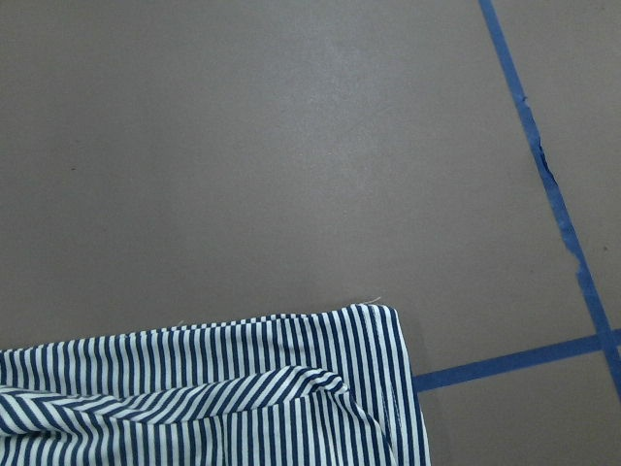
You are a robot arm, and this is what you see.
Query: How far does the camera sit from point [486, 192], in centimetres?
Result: 31.2cm
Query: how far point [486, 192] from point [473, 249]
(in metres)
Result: 0.043m
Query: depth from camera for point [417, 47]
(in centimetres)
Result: 34.3cm
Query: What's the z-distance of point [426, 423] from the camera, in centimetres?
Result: 27.1cm
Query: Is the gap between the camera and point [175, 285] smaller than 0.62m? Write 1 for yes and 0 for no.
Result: 1
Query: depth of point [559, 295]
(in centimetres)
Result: 29.4cm
